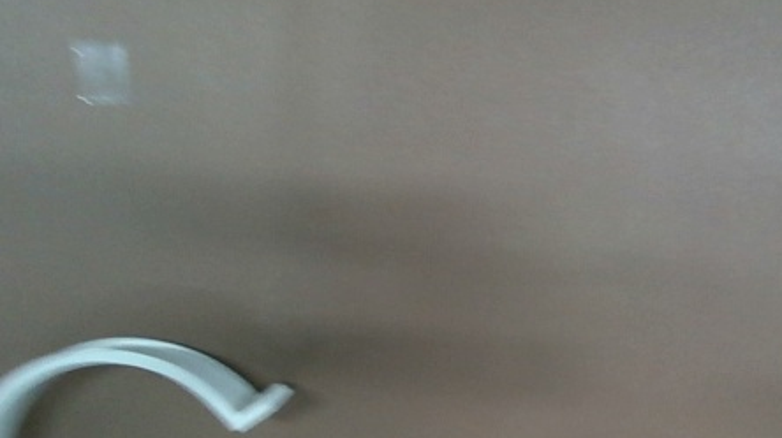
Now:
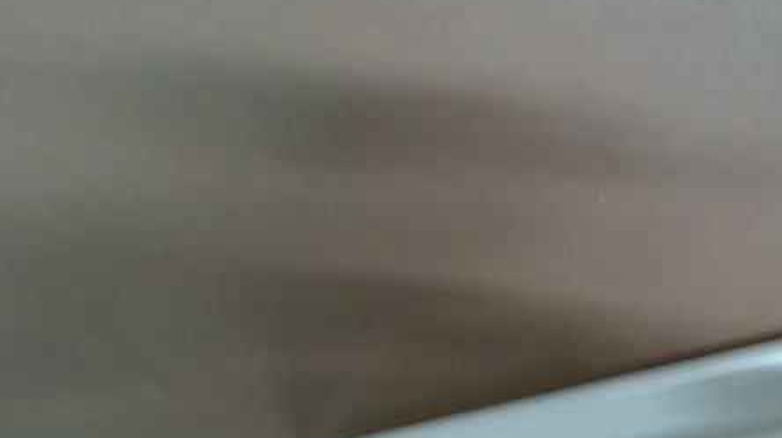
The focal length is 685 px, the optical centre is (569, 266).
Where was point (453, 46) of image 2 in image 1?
[683, 434]
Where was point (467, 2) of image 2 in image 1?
[694, 407]
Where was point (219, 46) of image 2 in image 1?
out of view
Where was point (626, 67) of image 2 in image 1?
out of view
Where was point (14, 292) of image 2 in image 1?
out of view
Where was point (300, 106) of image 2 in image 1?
out of view
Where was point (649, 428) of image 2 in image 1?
out of view
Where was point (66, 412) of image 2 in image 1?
out of view
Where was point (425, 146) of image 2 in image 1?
out of view
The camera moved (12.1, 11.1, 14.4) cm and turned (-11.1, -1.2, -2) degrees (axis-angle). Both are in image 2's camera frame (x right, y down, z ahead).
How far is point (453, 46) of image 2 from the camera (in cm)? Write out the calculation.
Match in image 1: (683, 434)
Lens distortion: small
Corrected for the turn = (683, 434) rotated by (11.1, 1.2, 2) degrees = (691, 302)
Shift in y = 302 − 46 = 256 px
Pixels from centre = 302 − 266 = 36 px
Depth = (focal length × move down − pixels from centre × move ahead) / shift = (685 × 11.1 − 36 × 14.4) / 256 = (7603.5 − 518.4) / 256 = 7085.1 / 256 = 27.7 cm
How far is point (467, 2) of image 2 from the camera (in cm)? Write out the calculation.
Match in image 1: (694, 407)
Lens distortion: small
Corrected for the turn = (694, 407) rotated by (11.1, 1.2, 2) degrees = (703, 277)
Shift in y = 277 − 2 = 275 px
Pixels from centre = 277 − 266 = 11 px
Depth = (focal length × move down − pixels from centre × move ahead) / shift = (685 × 11.1 − 11 × 14.4) / 275 = (7603.5 − 158.4) / 275 = 7445.1 / 275 = 27.1 cm
